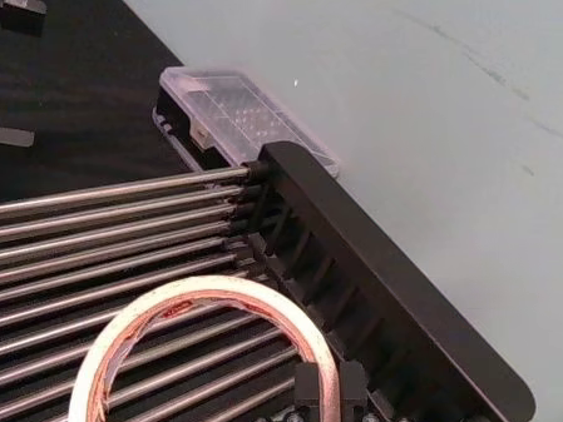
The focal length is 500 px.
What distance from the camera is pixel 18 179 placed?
356 millimetres

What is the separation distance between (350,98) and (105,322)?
247 mm

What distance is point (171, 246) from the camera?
0.332 meters

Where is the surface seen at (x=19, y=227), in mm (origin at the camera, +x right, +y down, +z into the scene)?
(-127, 8, 246)

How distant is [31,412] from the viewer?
0.772 ft

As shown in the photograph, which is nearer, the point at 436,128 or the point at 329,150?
the point at 436,128

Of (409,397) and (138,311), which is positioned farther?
(409,397)

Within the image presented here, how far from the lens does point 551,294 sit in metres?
0.295

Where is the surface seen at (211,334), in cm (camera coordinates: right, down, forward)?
(-4.1, 7.3, 28.9)

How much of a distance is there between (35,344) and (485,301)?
277 millimetres

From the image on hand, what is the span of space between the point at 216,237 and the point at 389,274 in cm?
13.7

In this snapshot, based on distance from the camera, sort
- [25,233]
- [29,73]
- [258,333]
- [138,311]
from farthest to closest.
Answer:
[29,73], [258,333], [25,233], [138,311]

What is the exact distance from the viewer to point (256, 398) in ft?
0.871

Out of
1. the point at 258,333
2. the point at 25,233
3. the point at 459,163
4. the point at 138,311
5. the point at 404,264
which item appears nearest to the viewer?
the point at 138,311

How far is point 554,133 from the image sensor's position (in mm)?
279

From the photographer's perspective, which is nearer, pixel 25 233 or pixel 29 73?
pixel 25 233

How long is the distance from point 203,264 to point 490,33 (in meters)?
0.234

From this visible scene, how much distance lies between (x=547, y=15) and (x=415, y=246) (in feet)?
0.578

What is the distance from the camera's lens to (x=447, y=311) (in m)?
0.254

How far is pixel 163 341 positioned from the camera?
0.285 meters

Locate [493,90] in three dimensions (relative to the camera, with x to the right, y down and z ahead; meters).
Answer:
(0.133, -0.076, 0.304)

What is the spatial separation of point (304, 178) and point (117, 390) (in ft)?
0.520

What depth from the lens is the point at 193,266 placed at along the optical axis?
32.5 cm
